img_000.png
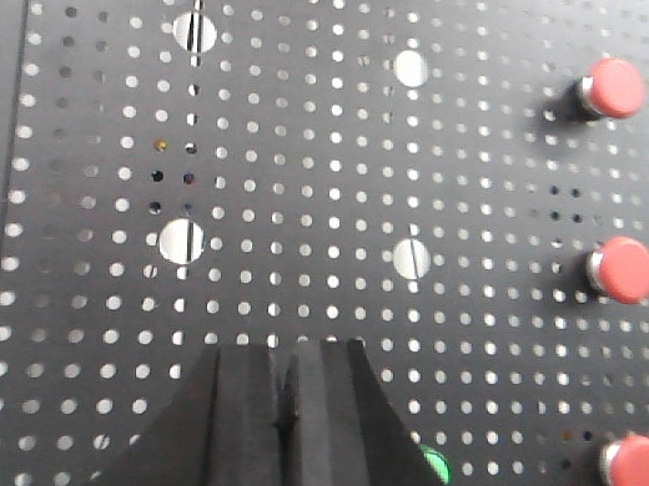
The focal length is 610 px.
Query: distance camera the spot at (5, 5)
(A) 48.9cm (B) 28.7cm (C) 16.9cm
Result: (B)
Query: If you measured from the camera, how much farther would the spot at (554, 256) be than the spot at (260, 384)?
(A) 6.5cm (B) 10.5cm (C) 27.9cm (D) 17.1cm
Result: (C)
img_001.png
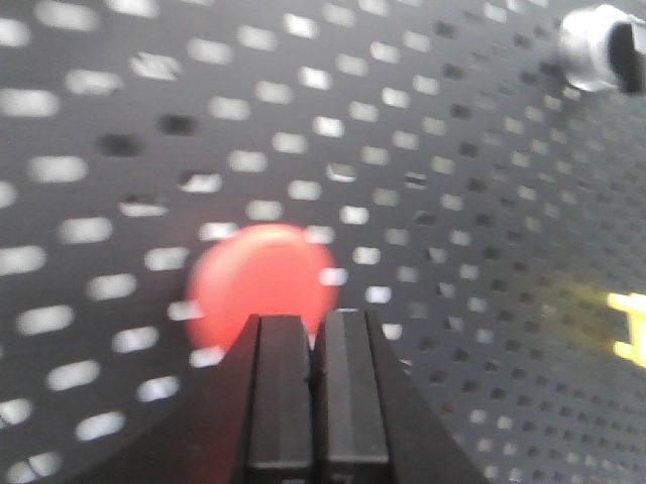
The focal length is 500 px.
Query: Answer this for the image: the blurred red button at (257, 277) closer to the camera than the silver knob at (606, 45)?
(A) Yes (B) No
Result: (A)
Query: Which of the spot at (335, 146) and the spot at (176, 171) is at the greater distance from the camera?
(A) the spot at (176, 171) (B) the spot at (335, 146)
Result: (B)
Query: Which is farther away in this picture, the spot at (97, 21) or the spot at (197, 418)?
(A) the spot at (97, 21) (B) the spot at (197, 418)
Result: (A)
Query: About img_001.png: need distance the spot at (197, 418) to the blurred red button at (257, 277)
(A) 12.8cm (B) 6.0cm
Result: (B)
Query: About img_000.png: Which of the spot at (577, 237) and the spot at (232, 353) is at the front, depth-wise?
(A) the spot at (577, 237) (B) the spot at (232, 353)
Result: (B)
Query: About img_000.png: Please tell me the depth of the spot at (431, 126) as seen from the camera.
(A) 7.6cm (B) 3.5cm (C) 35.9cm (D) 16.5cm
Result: (C)
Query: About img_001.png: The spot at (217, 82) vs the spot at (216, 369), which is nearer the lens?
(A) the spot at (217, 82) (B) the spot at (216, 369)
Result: (B)
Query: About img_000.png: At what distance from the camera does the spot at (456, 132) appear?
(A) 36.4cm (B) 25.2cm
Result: (A)
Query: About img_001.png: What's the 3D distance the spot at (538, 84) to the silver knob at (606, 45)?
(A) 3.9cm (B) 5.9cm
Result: (A)
